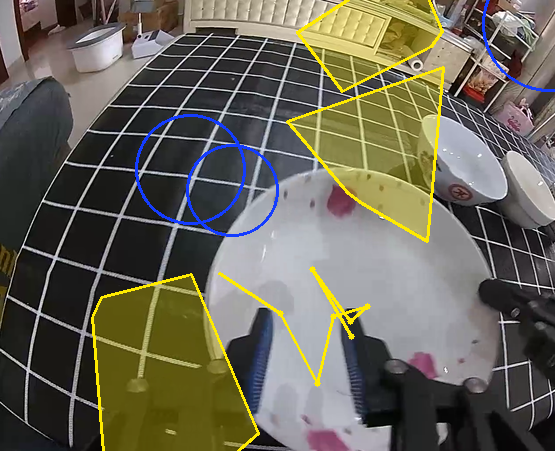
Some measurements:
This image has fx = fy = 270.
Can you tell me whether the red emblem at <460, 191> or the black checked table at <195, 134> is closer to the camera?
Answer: the red emblem
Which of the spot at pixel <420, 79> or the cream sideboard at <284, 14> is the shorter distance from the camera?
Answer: the cream sideboard at <284, 14>
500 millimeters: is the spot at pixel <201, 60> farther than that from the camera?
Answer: nope
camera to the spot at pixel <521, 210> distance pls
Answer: 221 millimeters
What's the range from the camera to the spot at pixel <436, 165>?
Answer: 211 millimeters
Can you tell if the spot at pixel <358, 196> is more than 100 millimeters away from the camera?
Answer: yep
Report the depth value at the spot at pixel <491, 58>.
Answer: 1038 millimeters
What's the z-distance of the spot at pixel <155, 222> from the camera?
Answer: 192 millimeters
